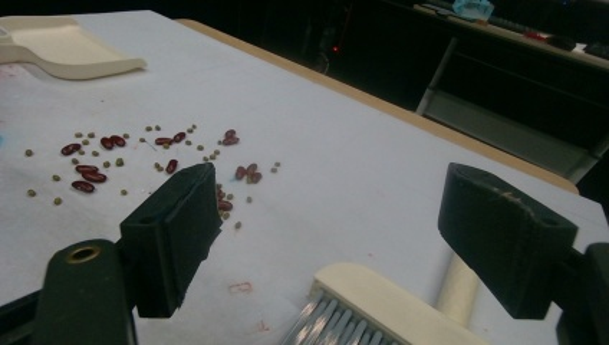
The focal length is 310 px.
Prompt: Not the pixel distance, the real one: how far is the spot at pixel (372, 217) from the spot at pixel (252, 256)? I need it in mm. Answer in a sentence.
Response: From the spot at pixel (372, 217) to the spot at pixel (252, 256) it is 113 millimetres.

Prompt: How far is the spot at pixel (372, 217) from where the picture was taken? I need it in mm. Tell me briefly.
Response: The spot at pixel (372, 217) sits 271 millimetres from the camera.

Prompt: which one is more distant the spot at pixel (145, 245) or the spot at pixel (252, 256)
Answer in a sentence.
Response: Comparing how far the spot at pixel (145, 245) and the spot at pixel (252, 256) are from the camera, the farther is the spot at pixel (252, 256).

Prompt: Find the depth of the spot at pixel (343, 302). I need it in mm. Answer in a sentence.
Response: The spot at pixel (343, 302) lies at roughly 193 millimetres from the camera.

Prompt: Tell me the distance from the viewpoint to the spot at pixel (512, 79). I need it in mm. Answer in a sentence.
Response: The camera sees the spot at pixel (512, 79) at a depth of 1370 millimetres.

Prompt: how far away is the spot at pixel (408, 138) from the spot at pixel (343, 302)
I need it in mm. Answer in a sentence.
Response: The real-world distance between the spot at pixel (343, 302) and the spot at pixel (408, 138) is approximately 270 millimetres.

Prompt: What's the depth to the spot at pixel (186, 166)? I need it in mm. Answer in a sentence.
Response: The z-distance from the camera to the spot at pixel (186, 166) is 272 millimetres.

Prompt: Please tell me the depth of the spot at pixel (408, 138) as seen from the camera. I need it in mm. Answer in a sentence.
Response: From the viewpoint of this photo, the spot at pixel (408, 138) is 404 millimetres away.

